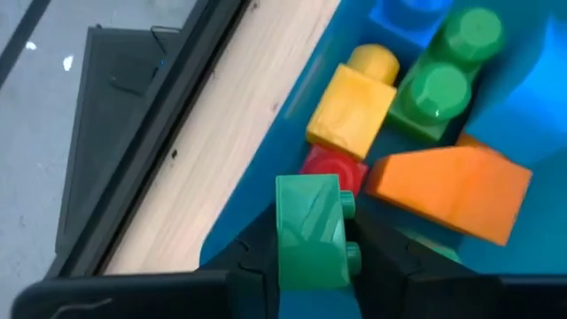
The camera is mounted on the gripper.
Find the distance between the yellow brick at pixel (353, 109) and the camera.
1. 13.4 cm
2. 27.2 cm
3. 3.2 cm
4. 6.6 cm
1.
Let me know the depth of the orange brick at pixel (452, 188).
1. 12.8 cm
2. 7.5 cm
1.
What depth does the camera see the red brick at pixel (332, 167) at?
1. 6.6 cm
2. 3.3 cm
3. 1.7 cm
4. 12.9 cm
4.
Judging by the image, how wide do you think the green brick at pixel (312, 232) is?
1.9 cm
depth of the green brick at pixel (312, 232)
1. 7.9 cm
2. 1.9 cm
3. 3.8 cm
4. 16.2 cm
1.
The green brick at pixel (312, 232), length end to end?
3.2 cm
